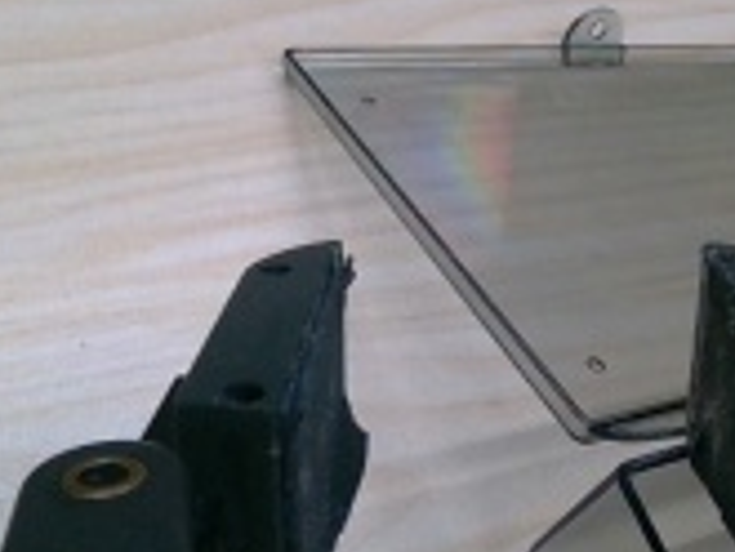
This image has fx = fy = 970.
distance camera to pixel x=198, y=282 ... 0.186 meters
further back: pixel x=443, y=389 or pixel x=216, y=69 ... pixel x=216, y=69
range to pixel x=126, y=371 ... 0.171 meters
pixel x=60, y=46 camera depth ... 0.210 meters
lens-to-pixel x=380, y=166 distance ... 0.201 meters
